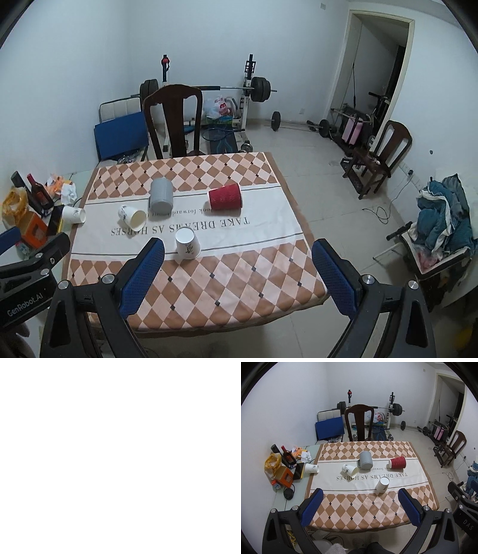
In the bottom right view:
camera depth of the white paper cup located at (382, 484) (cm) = 42.6
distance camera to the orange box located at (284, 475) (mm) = 421
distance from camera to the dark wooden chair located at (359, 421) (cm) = 111.2
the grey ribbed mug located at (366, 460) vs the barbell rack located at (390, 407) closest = grey ribbed mug
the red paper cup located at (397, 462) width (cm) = 7.5
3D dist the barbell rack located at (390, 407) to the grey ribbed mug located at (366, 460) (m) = 1.855
